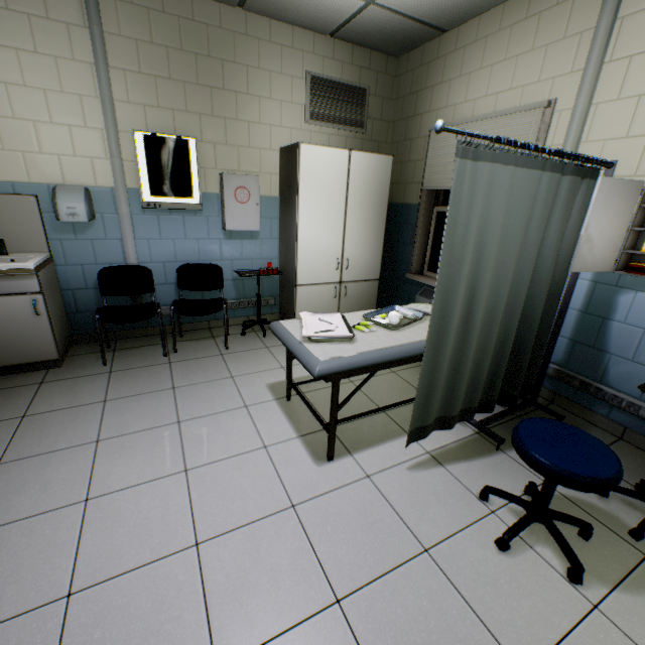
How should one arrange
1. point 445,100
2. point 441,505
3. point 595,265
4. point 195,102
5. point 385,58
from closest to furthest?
point 441,505 < point 595,265 < point 195,102 < point 445,100 < point 385,58

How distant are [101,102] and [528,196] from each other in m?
3.55

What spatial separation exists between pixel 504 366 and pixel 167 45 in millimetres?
4029

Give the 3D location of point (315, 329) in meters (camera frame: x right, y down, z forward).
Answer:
(-0.05, 0.05, 2.25)

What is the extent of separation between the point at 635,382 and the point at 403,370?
1740 millimetres

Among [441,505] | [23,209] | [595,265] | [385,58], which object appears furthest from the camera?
[385,58]

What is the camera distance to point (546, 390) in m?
2.90

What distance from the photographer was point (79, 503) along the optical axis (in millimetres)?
1731

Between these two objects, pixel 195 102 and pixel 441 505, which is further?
pixel 195 102

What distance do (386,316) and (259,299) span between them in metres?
1.87

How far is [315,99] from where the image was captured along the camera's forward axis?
12.3 ft

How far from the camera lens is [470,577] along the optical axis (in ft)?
4.86

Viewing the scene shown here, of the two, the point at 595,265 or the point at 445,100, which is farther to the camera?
the point at 445,100

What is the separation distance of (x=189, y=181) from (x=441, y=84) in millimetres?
2925

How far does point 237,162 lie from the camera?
142 inches

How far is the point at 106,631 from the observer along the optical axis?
4.06 feet

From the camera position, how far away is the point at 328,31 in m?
3.48

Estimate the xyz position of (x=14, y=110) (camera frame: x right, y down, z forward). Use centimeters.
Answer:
(-258, -178, 271)

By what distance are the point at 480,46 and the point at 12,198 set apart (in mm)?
4543

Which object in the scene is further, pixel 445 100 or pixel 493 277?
pixel 445 100

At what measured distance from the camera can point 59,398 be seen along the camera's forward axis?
2.58 m

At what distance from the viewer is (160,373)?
301 cm

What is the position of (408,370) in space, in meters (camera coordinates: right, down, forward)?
(0.89, 0.49, 3.32)
